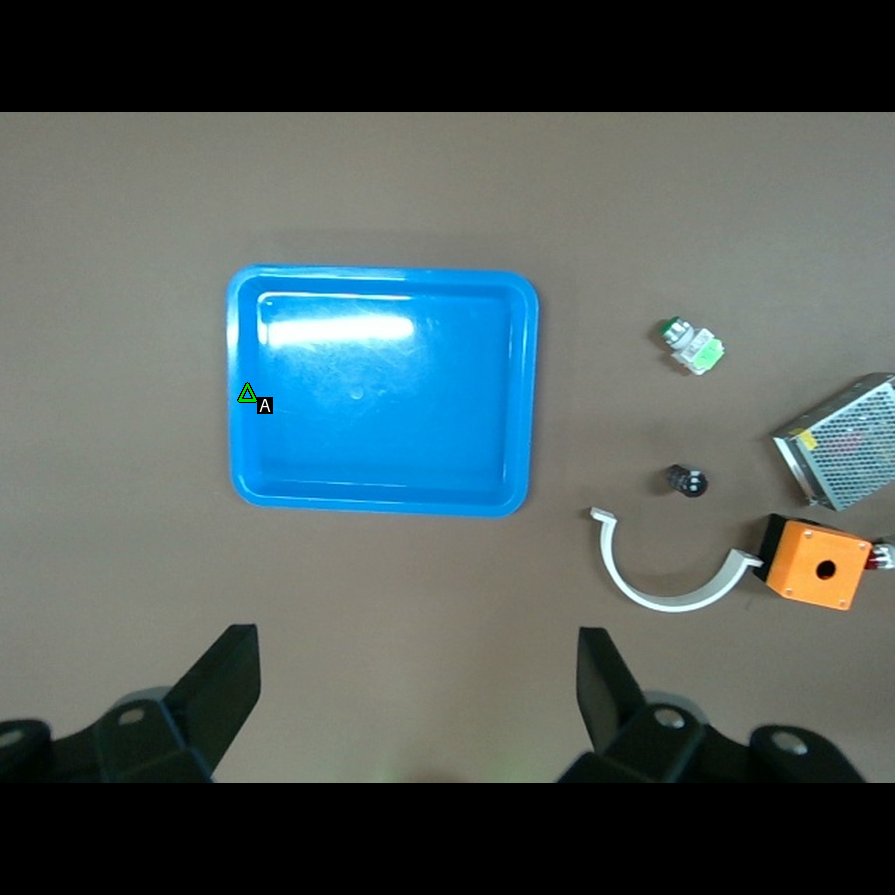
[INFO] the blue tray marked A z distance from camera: 23.8 inches
